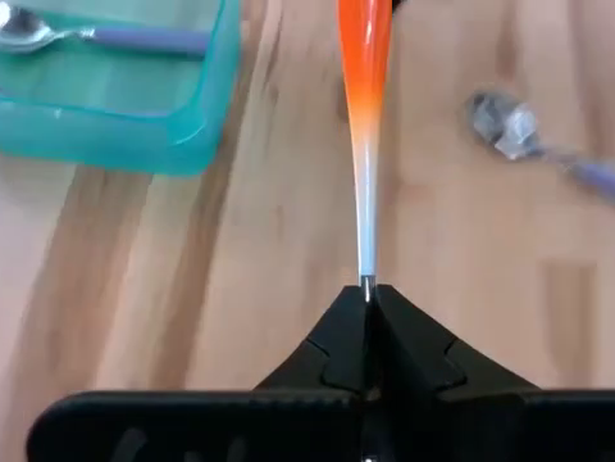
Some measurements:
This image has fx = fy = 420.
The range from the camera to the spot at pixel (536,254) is 226 millimetres.
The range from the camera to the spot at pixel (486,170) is 245 millimetres.
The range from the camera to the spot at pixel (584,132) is 255 millimetres.
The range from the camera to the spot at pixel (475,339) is 209 millimetres.
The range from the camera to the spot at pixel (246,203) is 235 millimetres.
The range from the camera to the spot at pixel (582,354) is 206 millimetres.
